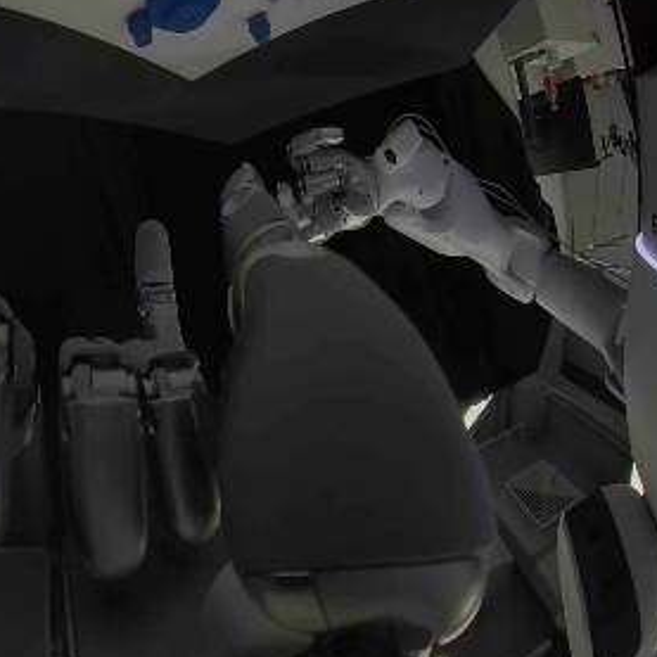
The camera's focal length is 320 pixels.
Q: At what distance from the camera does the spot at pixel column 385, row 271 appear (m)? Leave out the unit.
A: 1.145
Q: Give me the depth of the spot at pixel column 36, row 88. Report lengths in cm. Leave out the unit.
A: 17.4
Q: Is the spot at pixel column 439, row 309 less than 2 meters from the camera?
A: Yes
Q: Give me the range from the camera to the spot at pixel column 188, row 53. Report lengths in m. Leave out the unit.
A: 0.266
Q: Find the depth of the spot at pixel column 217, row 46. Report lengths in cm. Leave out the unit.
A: 27.7
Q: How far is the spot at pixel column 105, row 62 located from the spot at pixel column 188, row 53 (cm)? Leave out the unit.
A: 9.3
